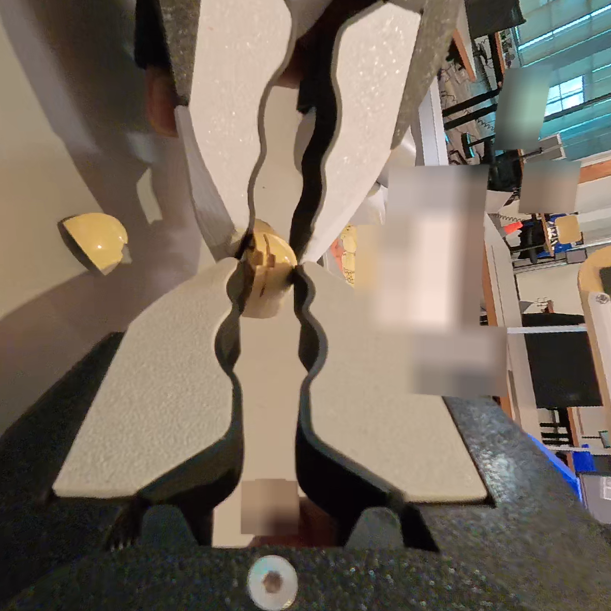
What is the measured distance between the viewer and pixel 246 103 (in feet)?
0.39

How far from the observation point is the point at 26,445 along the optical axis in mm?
66

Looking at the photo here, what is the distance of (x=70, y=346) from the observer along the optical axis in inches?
5.27

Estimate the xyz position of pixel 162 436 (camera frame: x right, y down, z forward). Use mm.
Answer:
(-25, 23, 70)

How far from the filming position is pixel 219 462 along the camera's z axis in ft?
0.23

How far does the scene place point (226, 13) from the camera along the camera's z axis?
0.11 meters

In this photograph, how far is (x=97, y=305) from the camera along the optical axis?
0.14 metres

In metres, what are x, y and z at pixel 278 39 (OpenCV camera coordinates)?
(-0.009, -0.076, 0.117)

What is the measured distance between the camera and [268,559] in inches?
2.07

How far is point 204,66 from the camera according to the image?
112 millimetres

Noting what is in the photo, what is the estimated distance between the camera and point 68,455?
6.5cm

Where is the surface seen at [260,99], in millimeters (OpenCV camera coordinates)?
(-15, -61, 121)
